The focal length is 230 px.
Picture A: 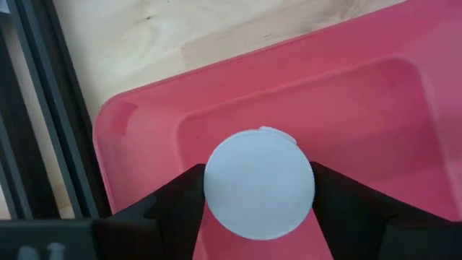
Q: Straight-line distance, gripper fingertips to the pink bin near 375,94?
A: The pink bin near 375,94 is 10.2 cm away.
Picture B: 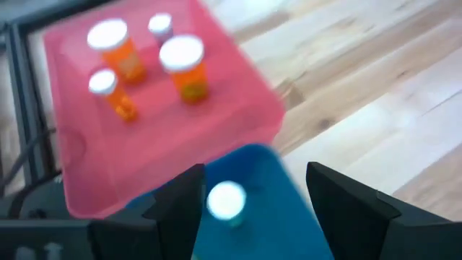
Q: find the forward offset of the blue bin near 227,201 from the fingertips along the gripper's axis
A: Still 4.4 cm.
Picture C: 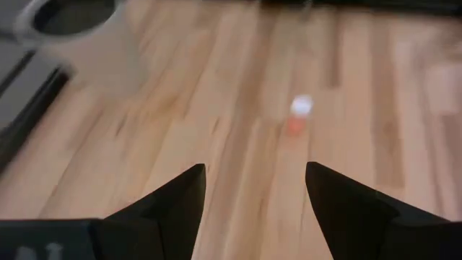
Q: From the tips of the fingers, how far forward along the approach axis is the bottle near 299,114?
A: Approximately 22.0 cm.
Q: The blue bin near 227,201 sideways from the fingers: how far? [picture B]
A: 1.5 cm to the left, approximately.
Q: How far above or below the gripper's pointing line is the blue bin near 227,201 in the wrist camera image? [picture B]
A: I'd say 4.8 cm down.
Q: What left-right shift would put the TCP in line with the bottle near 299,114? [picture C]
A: Estimate: 8.3 cm to the right.
